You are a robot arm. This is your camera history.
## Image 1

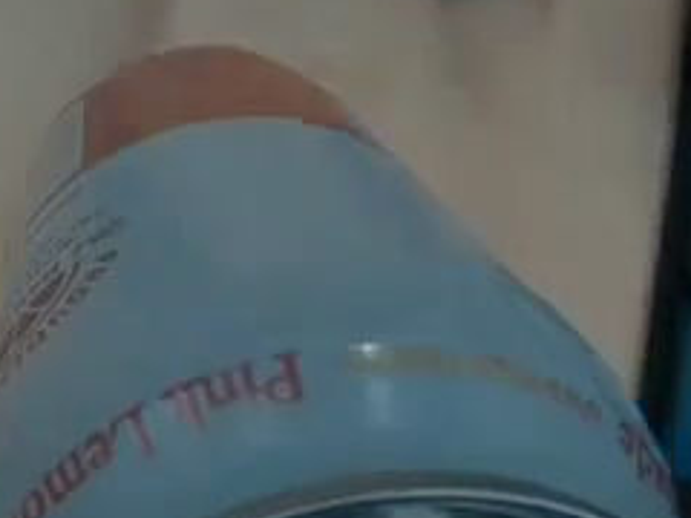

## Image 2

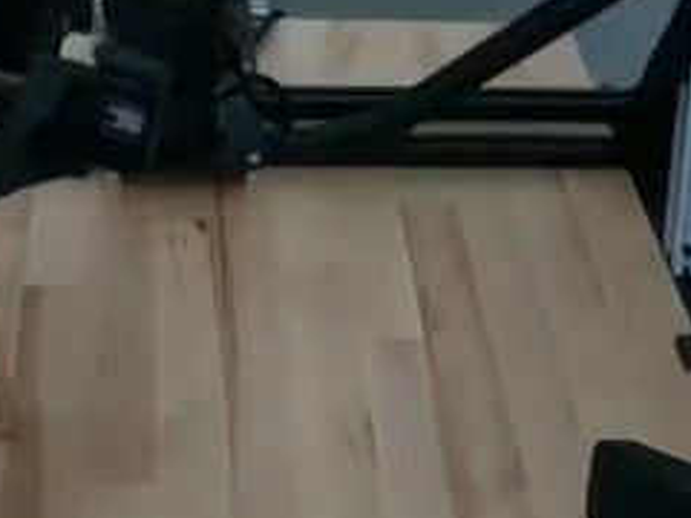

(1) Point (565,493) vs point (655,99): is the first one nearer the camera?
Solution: Yes
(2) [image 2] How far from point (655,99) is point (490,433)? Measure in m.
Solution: ~0.309 metres
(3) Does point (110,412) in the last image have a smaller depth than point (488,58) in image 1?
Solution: No
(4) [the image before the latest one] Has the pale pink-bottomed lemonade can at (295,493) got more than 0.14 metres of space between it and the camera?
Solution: No
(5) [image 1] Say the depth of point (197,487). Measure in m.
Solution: ~0.061 metres
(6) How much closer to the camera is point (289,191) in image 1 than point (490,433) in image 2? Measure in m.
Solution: 0.534 metres
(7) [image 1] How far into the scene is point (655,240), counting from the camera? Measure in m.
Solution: ~0.378 metres
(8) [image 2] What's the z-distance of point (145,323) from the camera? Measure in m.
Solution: ~0.632 metres
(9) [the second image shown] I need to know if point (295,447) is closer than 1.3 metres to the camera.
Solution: Yes
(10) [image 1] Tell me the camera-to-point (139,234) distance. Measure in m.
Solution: ~0.084 metres
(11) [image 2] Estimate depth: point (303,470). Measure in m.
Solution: ~0.580 metres
